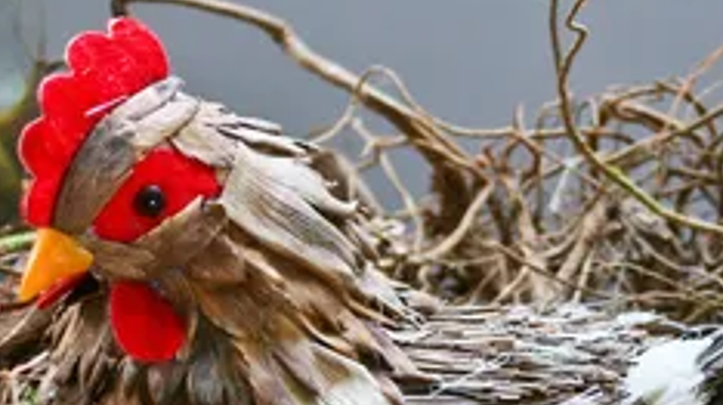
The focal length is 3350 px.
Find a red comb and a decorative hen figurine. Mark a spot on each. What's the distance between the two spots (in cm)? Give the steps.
Red comb: pixel (84, 103), depth: about 83.6 cm
Decorative hen figurine: pixel (455, 400), depth: about 87.2 cm
Difference across the image: about 11.8 cm
Depth difference = 87.2 - 83.6 = 3.6 cm
Total distance = sqrt(difference across the image^2 + depth difference^2) = sqrt(11.8^2 + 3.6^2) = 12.3 cm
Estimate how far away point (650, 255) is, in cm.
102.3
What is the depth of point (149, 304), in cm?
84.8
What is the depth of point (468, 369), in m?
0.879
